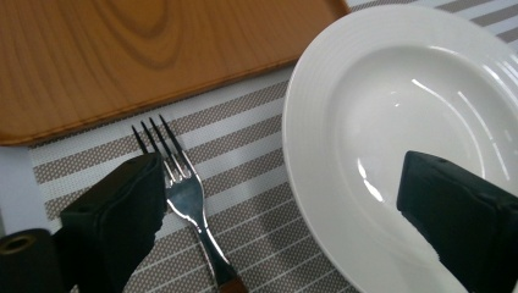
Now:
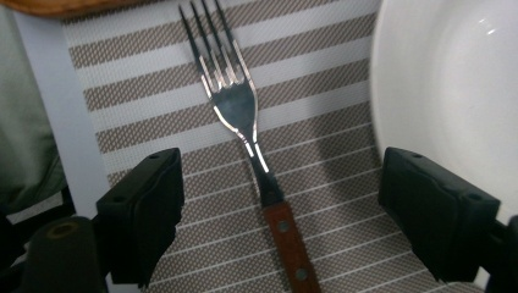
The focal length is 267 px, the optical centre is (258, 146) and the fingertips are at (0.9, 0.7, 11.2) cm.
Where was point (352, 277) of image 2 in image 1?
out of view
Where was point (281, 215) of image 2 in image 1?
[236, 290]
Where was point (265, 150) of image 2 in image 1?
[216, 232]
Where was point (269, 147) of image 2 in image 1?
[218, 228]
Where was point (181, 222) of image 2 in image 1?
out of view
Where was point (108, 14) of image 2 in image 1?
[71, 135]
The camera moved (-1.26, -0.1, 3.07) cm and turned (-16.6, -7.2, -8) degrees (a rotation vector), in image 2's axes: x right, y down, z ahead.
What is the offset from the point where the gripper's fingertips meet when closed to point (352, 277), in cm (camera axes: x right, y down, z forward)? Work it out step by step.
Match in image 1: out of view, so can't triangulate
Depth: about 15.1 cm
Right of the camera = (x - centre x) * depth / focal length = (352 - 258) * 15.1 / 267 = 5.3 cm
Down from the camera = (y - centre y) * depth / focal length = (277 - 146) * 15.1 / 267 = 7.4 cm
From the fingertips = (right, down, depth) - fingertips = (5.3, 7.4, 15.1) - (0.9, 0.7, 11.2) = (4.4, 6.7, 3.9) cm
Is that point where the fingertips would close? no
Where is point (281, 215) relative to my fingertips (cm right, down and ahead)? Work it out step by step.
Match in image 1: (236, 290)
Lens distortion: small
Corrected for the turn = (236, 290) rotated by (16.6, 7.2, 8) degrees = (258, 199)
Disparity in x = 258 - 281 = -23 px
Pixels from centre = 258 - 258 = 0 px
Depth = (focal length * move right - pixels from centre * move ahead) / disparity = (267 * (-1.26) - 0 * 3.07) / (-23) = (-336.42 - 0) / (-23) = -336.42 / (-23) = 14.6 cm
Right of the camera = (x - centre x) * depth / focal length = (281 - 258) * 14.6 / 267 = 1.3 cm
Down from the camera = (y - centre y) * depth / focal length = (215 - 146) * 14.6 / 267 = 3.8 cm
From the fingertips = (right, down, depth) - fingertips = (1.3, 3.8, 14.6) - (0.9, 0.7, 11.2) = (0.4, 3.1, 3.4) cm
Is that point where the fingertips would close? no
